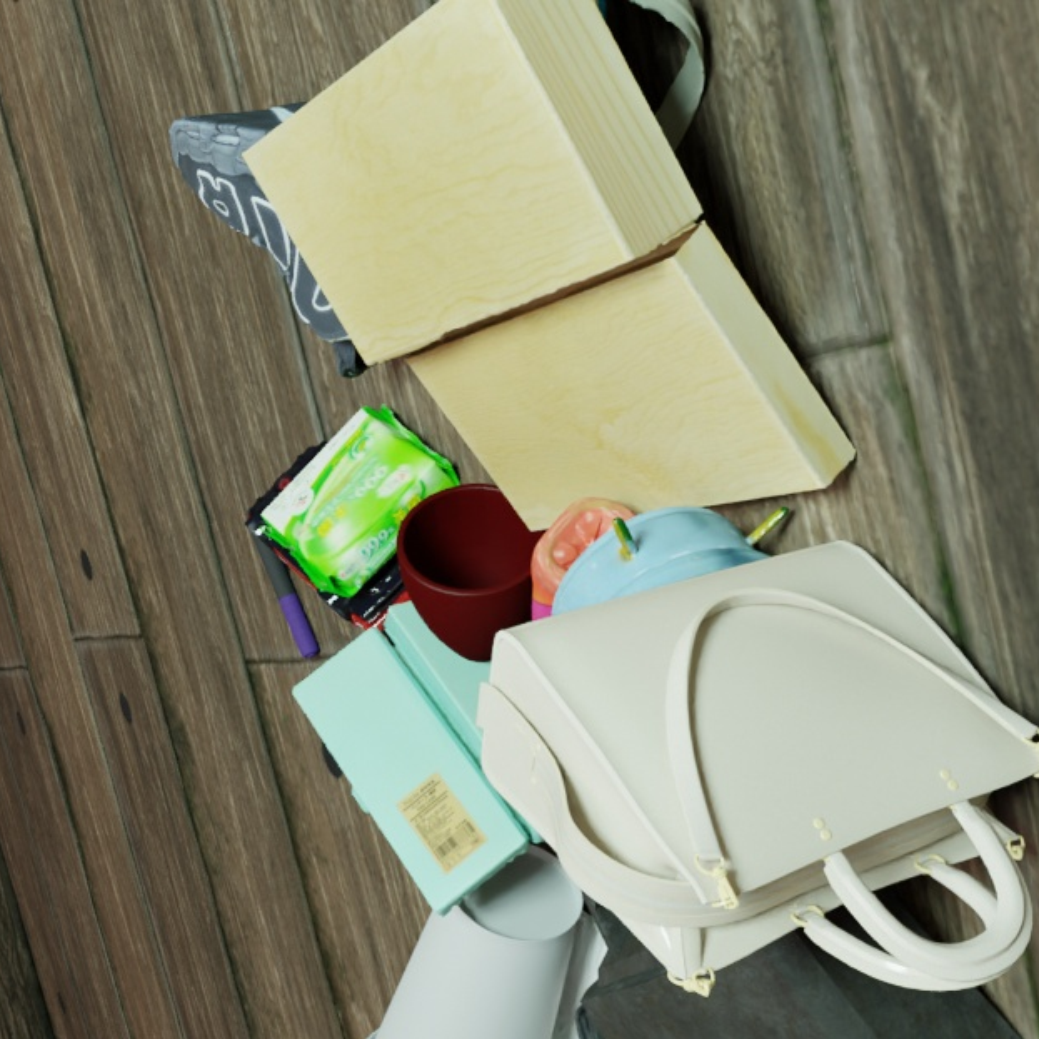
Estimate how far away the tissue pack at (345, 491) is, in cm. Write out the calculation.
Opposite edges: (418, 435), (298, 567)
True size parallel to the image plane ≈ 11.2 cm
Size in pixels = √((418 − 298)² + (567 − 435)²) = 178 px
Focal length ≈ 1530 px
Depth = focal length × true size / size in pixels = 1530 × 11.2 / 178 = 96.3 cm
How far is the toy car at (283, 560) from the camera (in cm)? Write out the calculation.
Opposite edges: (280, 473), (371, 625)
True size parallel to the image plane ≈ 11.8 cm
Size in pixels = √((371 − 280)² + (625 − 473)²) = 177 px
Depth = focal length × true size / size in pixels = 1530 × 11.8 / 177 = 102.0 cm
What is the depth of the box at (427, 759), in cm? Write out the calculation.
Opposite edges: (355, 637), (512, 861)
True size parallel to the image plane ≈ 16.0 cm
Size in pixels = √((512 − 355)² + (861 − 637)²) = 274 px
Depth = focal length × true size / size in pixels = 1530 × 16.0 / 274 = 89.3 cm
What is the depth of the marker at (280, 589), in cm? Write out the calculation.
Opposite edges: (252, 522), (309, 659)
True size parallel to the image plane ≈ 11.8 cm
Size in pixels = √((309 − 252)² + (659 − 522)²) = 148 px
Depth = focal length × true size / size in pixels = 1530 × 11.8 / 148 = 122.0 cm
